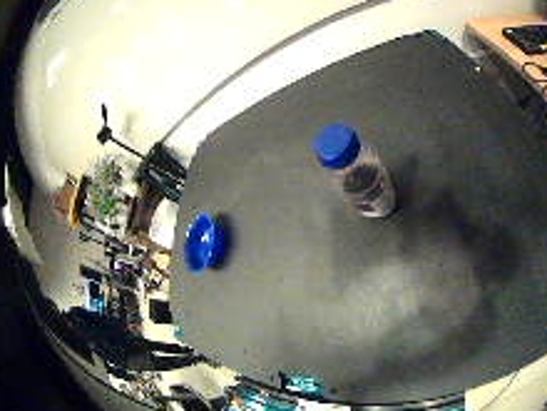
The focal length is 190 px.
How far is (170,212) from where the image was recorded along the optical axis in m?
1.206

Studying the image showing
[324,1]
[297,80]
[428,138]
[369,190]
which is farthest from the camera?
[297,80]

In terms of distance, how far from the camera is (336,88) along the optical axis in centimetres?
47.1

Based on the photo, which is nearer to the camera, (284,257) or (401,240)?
(401,240)

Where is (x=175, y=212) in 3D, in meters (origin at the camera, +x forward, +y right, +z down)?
(1.228, -0.632, 0.069)

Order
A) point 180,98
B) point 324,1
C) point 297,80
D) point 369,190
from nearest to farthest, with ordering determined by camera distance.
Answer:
point 369,190
point 324,1
point 297,80
point 180,98

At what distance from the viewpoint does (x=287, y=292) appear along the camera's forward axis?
378 mm

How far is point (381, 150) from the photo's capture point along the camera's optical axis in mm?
320

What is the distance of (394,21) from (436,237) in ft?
2.215

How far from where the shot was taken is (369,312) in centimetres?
26.5

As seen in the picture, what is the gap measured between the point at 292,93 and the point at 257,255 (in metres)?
0.552

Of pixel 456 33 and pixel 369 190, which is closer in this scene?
pixel 369 190

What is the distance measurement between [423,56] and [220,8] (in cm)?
67.3

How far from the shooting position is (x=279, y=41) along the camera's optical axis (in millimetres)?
516

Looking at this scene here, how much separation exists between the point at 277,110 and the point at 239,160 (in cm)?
22.1

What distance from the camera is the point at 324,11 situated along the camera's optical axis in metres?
0.385

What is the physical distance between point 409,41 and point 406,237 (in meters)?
0.608

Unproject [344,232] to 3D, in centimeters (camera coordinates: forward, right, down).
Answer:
(33.1, 12.4, 5.3)

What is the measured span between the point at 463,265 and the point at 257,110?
2.665ft

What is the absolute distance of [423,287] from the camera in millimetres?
217

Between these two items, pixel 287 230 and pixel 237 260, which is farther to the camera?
pixel 237 260

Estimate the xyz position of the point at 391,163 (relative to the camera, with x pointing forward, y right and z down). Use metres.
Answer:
(0.298, 0.216, -0.072)

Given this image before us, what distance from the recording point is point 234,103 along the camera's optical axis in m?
0.798
